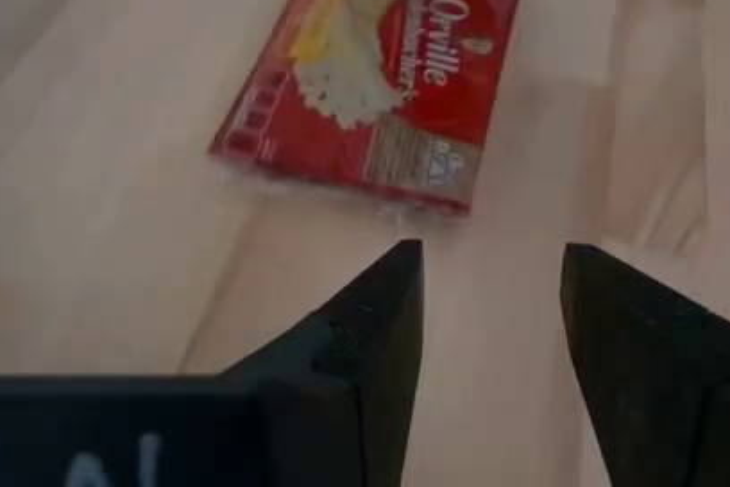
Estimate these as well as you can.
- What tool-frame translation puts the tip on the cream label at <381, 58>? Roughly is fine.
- Travel 4 cm to the left, 2 cm up and 15 cm forward.
